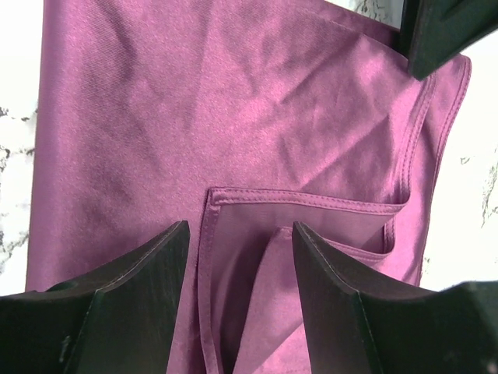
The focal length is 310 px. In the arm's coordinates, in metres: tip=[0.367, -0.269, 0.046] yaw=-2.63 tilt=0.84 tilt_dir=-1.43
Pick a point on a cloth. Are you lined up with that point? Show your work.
Cloth: pixel (243, 118)
Going straight down, the gripper lands at: (223, 219)
Gap right in the picture: about 0.012 m
Gap up in the picture: about 0.055 m
Picture right, in the arm's axes = (cos(yaw), sin(yaw)) = (cos(-2.63), sin(-2.63)) = (-0.872, -0.490)
Picture up, in the arm's axes = (-sin(yaw), cos(yaw)) = (0.490, -0.872)
Move = gap right * picture right + gap up * picture up = 0.012 * (-0.872, -0.490) + 0.055 * (0.490, -0.872) = (0.016, -0.054) m
Goal = tip + move = (0.367, -0.269) + (0.016, -0.054) = (0.383, -0.323) m
Length of the move = sqrt(0.016^2 + (-0.054)^2) = 0.056 m
Lined up (within 0.02 m)? 0.056 >= 0.02, so no
